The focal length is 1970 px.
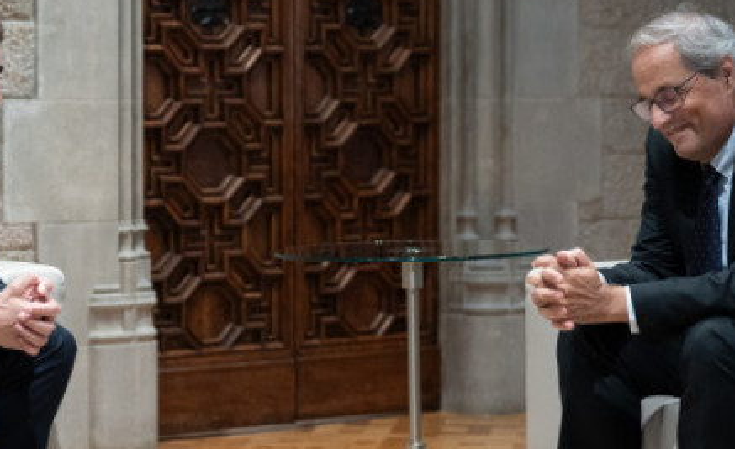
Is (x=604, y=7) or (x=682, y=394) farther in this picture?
(x=604, y=7)

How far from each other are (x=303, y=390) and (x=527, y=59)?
1381mm

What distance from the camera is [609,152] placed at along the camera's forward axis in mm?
7026

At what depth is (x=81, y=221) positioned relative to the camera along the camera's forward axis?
19.6 ft

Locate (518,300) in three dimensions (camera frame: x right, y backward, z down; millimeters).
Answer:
(521, -6808, 260)

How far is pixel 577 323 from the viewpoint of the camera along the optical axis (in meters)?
3.98

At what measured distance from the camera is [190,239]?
250 inches

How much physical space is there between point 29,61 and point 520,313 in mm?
1977

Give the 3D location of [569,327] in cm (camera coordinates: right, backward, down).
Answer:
(40, -397, 21)

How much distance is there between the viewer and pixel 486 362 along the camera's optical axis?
22.2 ft

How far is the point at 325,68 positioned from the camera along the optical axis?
6607 mm

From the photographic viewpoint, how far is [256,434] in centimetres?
641

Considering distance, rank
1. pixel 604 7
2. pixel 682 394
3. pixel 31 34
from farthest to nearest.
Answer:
pixel 604 7 > pixel 31 34 > pixel 682 394

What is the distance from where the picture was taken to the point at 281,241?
653 centimetres

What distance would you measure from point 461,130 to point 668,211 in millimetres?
2599

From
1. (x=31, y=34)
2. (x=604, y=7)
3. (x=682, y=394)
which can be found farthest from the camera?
(x=604, y=7)

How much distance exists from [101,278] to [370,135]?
3.96 ft

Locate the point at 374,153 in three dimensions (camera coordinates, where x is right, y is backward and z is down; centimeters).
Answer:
(2, -676, -24)

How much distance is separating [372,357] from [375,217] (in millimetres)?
476

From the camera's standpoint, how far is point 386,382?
6.77m

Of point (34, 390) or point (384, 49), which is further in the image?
point (384, 49)

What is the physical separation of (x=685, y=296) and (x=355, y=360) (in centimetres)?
288

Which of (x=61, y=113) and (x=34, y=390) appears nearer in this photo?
(x=34, y=390)
